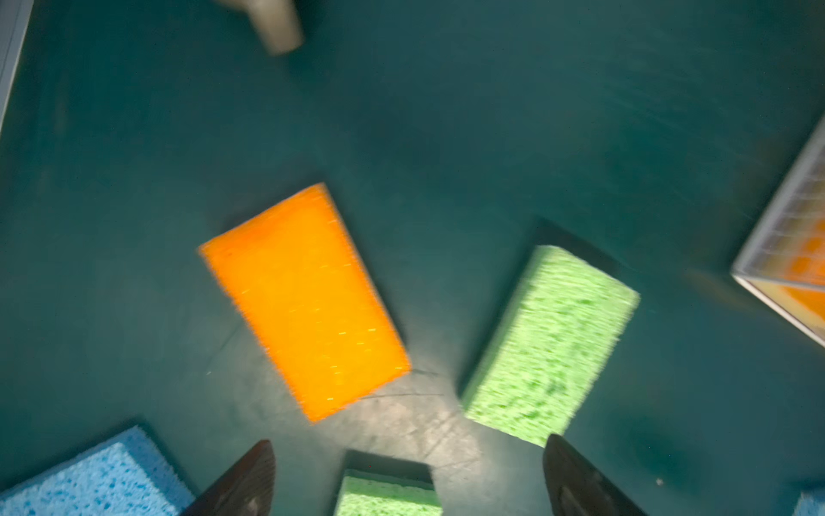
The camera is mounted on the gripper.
In the camera view, does sliding the green sponge near [571, 307] toward the blue sponge near [118, 479] mean moving it right or left?
left

Viewing this photo on a small screen that starts at the top and scrolls down, which of the green sponge near [571, 307] or the blue sponge near [118, 479] comes into view last?
the blue sponge

Trimming the picture from its right side, which would disappear sooner: the green sponge near [571, 307] or the orange sponge near [285, 264]?
the green sponge

With image rows numbered from the top starting at zero, is the row number of the orange sponge near [285, 264] smaller than that of the blue sponge near [118, 479]?
yes

Suppose the robot picks up the orange sponge near [285, 264], then the blue sponge near [118, 479]. Which way does its hand move between the picks, left or right?
left

